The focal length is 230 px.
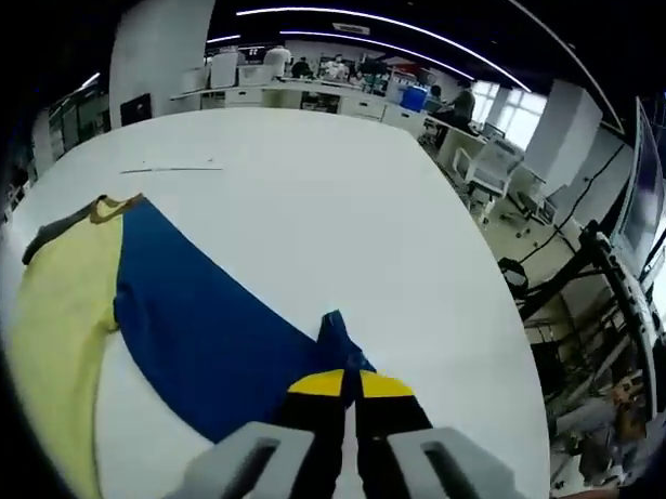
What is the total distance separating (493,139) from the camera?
1474 millimetres

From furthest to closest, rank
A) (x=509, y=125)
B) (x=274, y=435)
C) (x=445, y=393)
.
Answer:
(x=509, y=125) > (x=445, y=393) > (x=274, y=435)

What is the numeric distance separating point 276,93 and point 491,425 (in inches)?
111.10

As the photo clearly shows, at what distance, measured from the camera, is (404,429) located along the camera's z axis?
0.055m

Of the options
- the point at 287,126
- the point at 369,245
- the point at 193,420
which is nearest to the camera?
the point at 193,420

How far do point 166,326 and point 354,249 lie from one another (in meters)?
0.202

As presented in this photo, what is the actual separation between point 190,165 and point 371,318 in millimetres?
416

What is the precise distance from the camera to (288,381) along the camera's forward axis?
0.133 metres

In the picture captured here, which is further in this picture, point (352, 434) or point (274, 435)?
point (352, 434)

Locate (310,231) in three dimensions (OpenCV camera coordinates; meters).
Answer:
(-0.026, -0.021, 0.260)

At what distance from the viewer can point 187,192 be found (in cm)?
28.9

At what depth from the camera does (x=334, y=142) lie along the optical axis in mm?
515

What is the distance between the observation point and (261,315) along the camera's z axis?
6.84 inches

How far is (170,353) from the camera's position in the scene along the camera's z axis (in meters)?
0.124

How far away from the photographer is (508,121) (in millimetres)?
3182

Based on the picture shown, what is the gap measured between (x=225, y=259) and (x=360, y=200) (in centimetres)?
20.3

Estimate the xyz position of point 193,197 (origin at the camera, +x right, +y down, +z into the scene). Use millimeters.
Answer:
(-201, -78, 279)

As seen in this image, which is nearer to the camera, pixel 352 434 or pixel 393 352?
pixel 352 434

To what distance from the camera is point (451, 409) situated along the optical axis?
0.131 meters

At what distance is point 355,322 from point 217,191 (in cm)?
26.6

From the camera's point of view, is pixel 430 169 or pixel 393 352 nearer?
pixel 393 352

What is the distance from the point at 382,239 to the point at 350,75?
5848 millimetres

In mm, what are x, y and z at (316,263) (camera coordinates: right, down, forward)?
(-16, 14, 226)
